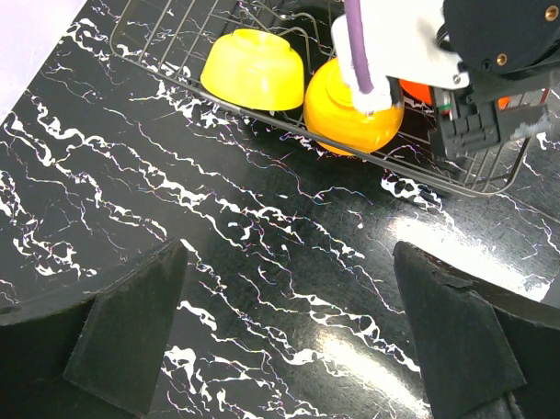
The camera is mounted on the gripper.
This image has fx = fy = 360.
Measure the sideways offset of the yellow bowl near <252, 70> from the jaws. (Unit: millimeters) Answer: Something like 41 millimeters to the left.
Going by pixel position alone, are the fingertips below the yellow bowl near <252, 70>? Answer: Yes.
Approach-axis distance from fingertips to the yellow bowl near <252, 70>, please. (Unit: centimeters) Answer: 23.3 centimeters or so.
